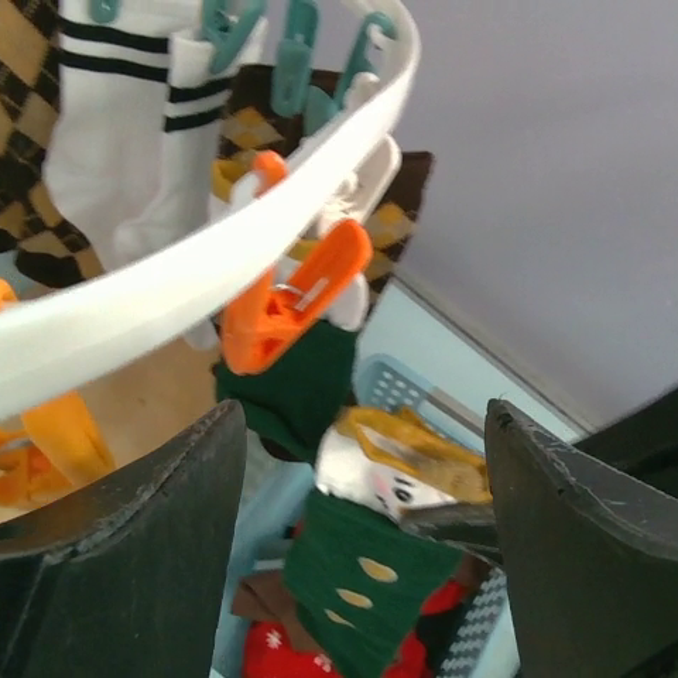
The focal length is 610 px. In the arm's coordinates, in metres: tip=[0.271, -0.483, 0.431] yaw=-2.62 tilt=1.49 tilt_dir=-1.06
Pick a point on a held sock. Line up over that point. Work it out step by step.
Held sock: at (370, 579)
Spot straight below the gripper: (255, 648)
Gap right in the picture ≈ 0.040 m
Gap up in the picture ≈ 0.001 m
Picture right, in the arm's axes = (cos(yaw), sin(yaw)) = (cos(-2.62), sin(-2.62)) = (-0.867, -0.498)
Picture up, in the arm's axes = (-sin(yaw), cos(yaw)) = (0.498, -0.867)
Move = gap right × picture right + gap up × picture up = 0.040 × (-0.867, -0.498) + 0.001 × (0.498, -0.867) = (-0.034, -0.021) m
New position = tip + move = (0.271, -0.483) + (-0.034, -0.021) = (0.237, -0.504) m
Distance to move = √((-0.034)² + (-0.021)²) = 0.040 m
Lined up before the move (within 0.02 m)? 0.040 ≥ 0.02, so no
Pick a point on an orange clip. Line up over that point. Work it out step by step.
Orange clip: at (295, 297)
Spot straight below the gripper: (255, 648)
Gap right in the picture ≈ -0.019 m (measured parallel to the ground, though from here the point appears right of the landing spot)
Gap up in the picture ≈ 0.033 m
Picture right, in the arm's axes = (cos(yaw), sin(yaw)) = (cos(-2.62), sin(-2.62)) = (-0.867, -0.498)
Picture up, in the arm's axes = (-sin(yaw), cos(yaw)) = (0.498, -0.867)
Move = gap right × picture right + gap up × picture up = -0.019 × (-0.867, -0.498) + 0.033 × (0.498, -0.867) = (0.033, -0.019) m
New position = tip + move = (0.271, -0.483) + (0.033, -0.019) = (0.304, -0.502) m
Distance to move = √(0.033² + (-0.019)²) = 0.038 m
Lined up before the move (within 0.02 m)? 0.038 ≥ 0.02, so no
